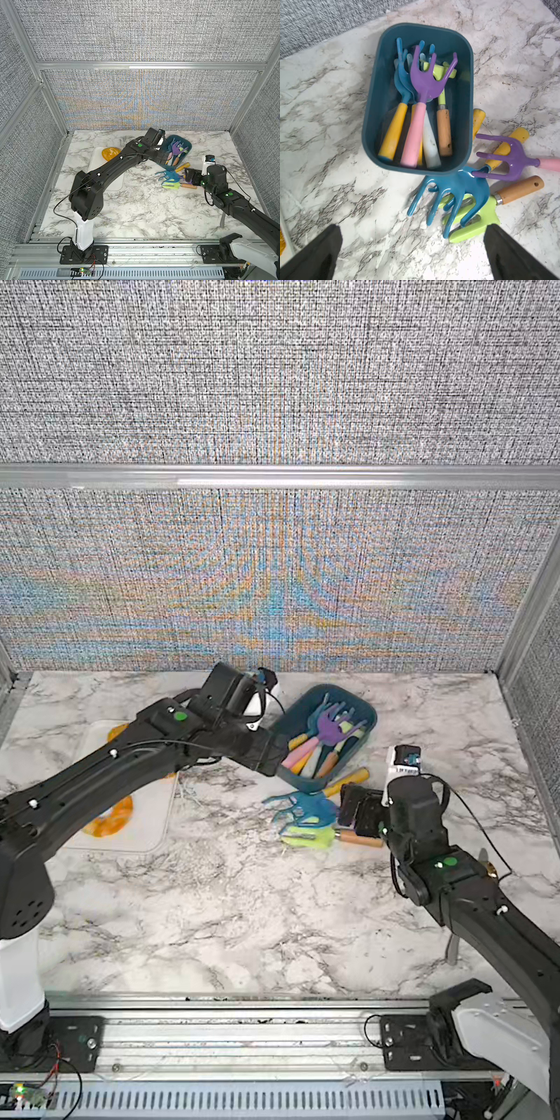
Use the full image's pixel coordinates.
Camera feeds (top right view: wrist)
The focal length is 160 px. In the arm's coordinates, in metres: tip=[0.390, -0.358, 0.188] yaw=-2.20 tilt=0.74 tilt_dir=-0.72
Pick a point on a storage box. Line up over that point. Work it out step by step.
Storage box: at (379, 84)
Where the gripper would land: (401, 203)
Offset right in the image: about -0.039 m
Offset up in the image: about 0.179 m
Image right, in the arm's axes = (cos(yaw), sin(yaw)) = (cos(-2.20), sin(-2.20)) = (-0.589, -0.808)
Image up, in the arm's axes = (-sin(yaw), cos(yaw)) = (0.808, -0.589)
Move = offset right * image right + offset up * image up = -0.039 * (-0.589, -0.808) + 0.179 * (0.808, -0.589) = (0.168, -0.074) m
Goal = tip + move = (0.390, -0.358) + (0.168, -0.074) = (0.558, -0.432) m
Distance to move = sqrt(0.168^2 + (-0.074)^2) = 0.184 m
Lined up before moving (within 0.02 m)? 0.184 >= 0.02, so no
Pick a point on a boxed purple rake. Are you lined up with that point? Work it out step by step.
Boxed purple rake: at (424, 80)
Where the gripper would land: (401, 203)
Offset right in the image: about 0.035 m
Offset up in the image: about 0.184 m
Image right, in the arm's axes = (cos(yaw), sin(yaw)) = (cos(-2.20), sin(-2.20)) = (-0.589, -0.808)
Image up, in the arm's axes = (-sin(yaw), cos(yaw)) = (0.808, -0.589)
Move = offset right * image right + offset up * image up = 0.035 * (-0.589, -0.808) + 0.184 * (0.808, -0.589) = (0.128, -0.137) m
Goal = tip + move = (0.390, -0.358) + (0.128, -0.137) = (0.518, -0.495) m
Distance to move = sqrt(0.128^2 + (-0.137)^2) = 0.187 m
Lined up (within 0.02 m)? 0.187 >= 0.02, so no
